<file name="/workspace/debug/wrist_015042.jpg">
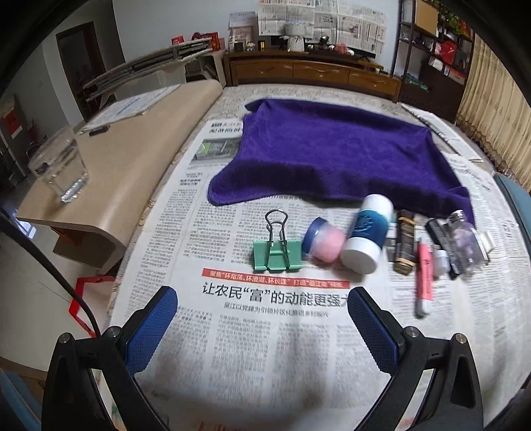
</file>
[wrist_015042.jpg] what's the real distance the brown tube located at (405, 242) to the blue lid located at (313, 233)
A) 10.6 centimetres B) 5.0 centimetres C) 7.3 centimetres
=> A)
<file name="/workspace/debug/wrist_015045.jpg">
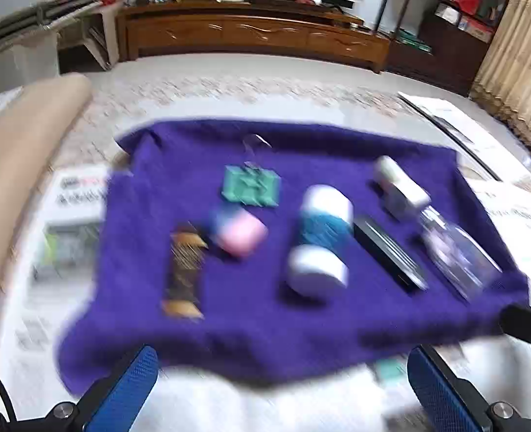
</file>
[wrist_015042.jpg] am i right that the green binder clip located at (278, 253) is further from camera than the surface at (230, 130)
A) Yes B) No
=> B)
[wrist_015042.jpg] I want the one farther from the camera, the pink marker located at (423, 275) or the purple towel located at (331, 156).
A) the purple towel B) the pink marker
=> A)
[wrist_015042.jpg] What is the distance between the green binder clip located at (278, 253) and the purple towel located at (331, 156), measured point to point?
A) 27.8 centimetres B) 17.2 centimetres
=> B)
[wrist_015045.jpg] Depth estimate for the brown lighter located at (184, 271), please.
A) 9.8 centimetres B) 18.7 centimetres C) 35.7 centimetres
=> B)
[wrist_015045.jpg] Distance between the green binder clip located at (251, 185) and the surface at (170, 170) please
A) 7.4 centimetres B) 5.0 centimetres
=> A)
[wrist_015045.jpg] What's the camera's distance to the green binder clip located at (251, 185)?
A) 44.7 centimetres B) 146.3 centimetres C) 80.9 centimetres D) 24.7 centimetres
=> D)
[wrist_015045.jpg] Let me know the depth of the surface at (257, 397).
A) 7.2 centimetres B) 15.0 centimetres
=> B)
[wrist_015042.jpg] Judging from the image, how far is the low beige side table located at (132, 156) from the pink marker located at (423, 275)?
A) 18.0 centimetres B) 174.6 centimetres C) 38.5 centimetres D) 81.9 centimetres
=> C)
